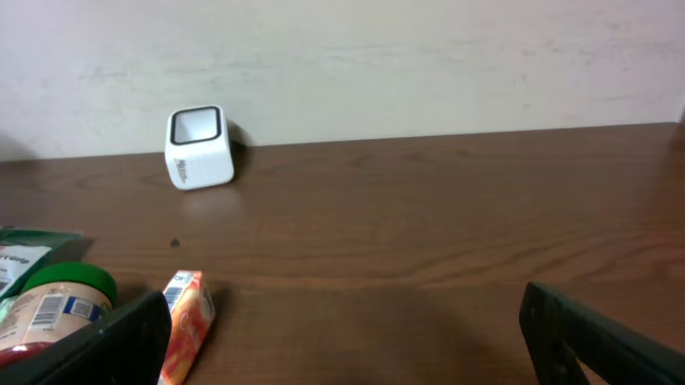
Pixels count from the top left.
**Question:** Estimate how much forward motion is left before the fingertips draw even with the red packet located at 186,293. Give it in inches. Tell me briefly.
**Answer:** 5.1 inches more.

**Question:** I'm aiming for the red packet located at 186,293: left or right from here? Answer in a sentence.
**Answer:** The answer is left.

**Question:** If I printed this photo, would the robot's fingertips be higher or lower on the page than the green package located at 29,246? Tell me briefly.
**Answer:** The robot's fingertips are lower in the photo.

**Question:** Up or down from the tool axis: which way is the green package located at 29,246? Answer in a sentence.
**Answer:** The gripper should go down.

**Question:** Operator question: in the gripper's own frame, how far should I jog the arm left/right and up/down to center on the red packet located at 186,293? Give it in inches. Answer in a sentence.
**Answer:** Go 4.5 inches to the left and 4.1 inches down.

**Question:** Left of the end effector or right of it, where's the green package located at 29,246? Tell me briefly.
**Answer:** Looks like left.

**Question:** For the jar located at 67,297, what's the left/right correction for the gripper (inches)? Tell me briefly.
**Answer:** Looks like 7.8 inches to the left.

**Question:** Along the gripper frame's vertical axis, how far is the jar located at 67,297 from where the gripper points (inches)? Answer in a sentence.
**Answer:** The TCP, moving up or down in the gripper frame to center on the jar located at 67,297, needs to go 4.0 inches down.

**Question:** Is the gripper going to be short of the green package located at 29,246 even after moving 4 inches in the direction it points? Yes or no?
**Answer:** yes

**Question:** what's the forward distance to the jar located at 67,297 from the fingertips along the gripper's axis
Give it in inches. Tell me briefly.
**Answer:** 4.8 inches in the pointing direction.

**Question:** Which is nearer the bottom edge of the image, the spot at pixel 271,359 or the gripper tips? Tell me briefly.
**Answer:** The spot at pixel 271,359 is closer to the bottom edge than the gripper tips.

